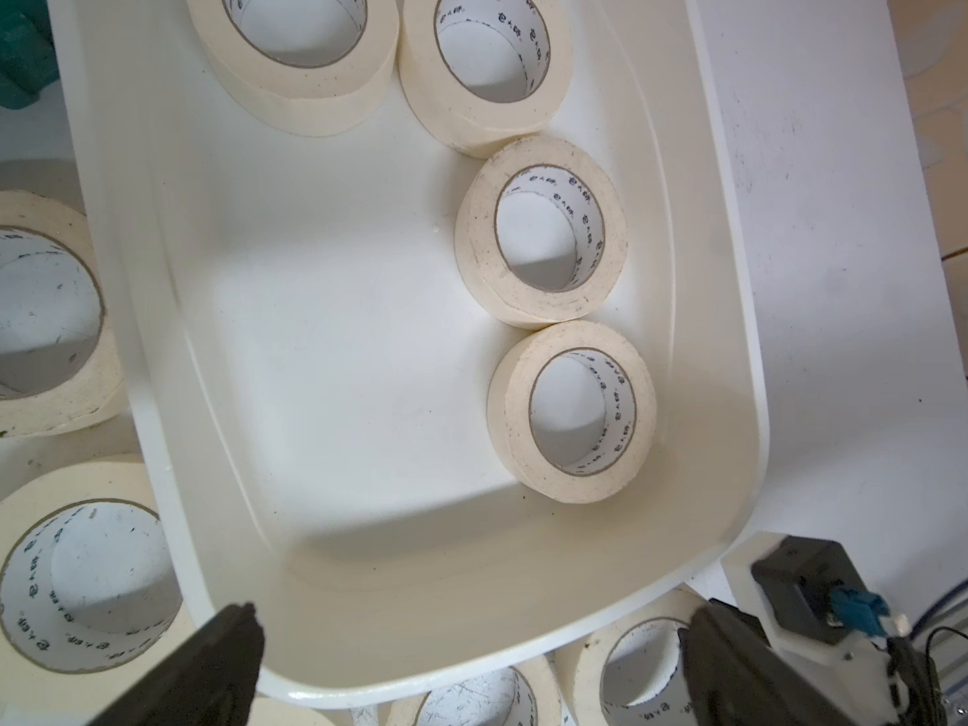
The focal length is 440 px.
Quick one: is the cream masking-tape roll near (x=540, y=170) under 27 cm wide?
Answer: yes
